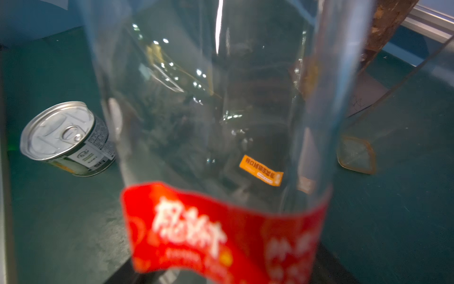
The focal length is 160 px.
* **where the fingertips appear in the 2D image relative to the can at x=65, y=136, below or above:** below
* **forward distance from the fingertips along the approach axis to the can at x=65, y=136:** 11.1 centimeters
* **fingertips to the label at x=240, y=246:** 2.3 centimeters
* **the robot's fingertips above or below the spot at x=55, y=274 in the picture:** above
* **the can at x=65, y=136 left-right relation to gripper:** left
